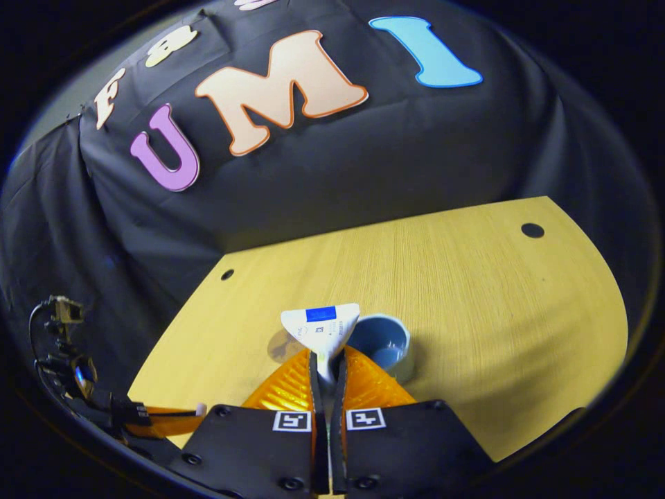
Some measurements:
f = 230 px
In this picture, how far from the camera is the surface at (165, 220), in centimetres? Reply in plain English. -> The estimated depth of the surface at (165, 220) from the camera is 65.7 cm.
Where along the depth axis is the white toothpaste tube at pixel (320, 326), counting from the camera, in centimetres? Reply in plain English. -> The white toothpaste tube at pixel (320, 326) has a depth from the camera of 12.6 cm.
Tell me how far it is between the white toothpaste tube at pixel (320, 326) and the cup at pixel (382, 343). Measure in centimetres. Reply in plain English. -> Straight-line distance, the white toothpaste tube at pixel (320, 326) to the cup at pixel (382, 343): 17.2 cm.
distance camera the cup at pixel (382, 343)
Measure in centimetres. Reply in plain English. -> By my estimate, the cup at pixel (382, 343) is 25.8 cm from the camera.
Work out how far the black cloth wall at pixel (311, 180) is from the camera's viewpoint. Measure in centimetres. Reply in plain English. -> From the lens, the black cloth wall at pixel (311, 180) is about 52.2 cm away.
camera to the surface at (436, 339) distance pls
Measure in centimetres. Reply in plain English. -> The depth of the surface at (436, 339) is 25.9 cm.
